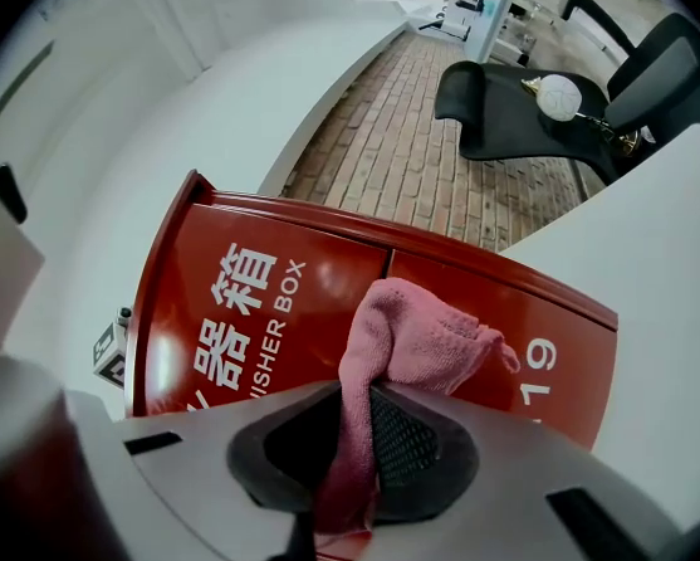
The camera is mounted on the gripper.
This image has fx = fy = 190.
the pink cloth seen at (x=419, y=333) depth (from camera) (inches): 4
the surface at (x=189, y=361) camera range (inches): 5
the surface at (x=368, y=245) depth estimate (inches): 5
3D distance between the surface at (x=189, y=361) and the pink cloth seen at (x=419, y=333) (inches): 7
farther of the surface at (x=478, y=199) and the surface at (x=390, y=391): surface at (x=478, y=199)
